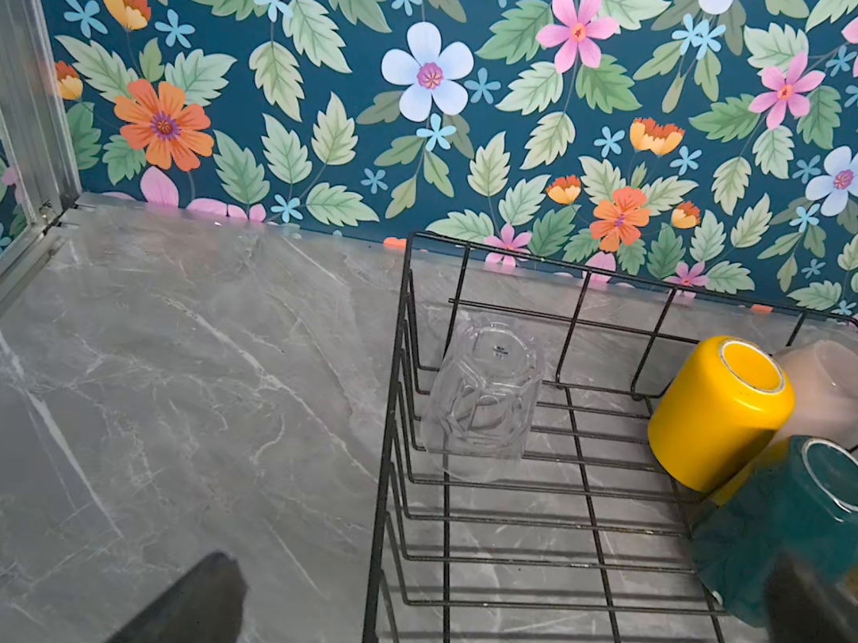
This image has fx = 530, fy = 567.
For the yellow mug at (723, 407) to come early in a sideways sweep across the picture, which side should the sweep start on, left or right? right
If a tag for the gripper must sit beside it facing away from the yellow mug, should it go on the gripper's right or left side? left
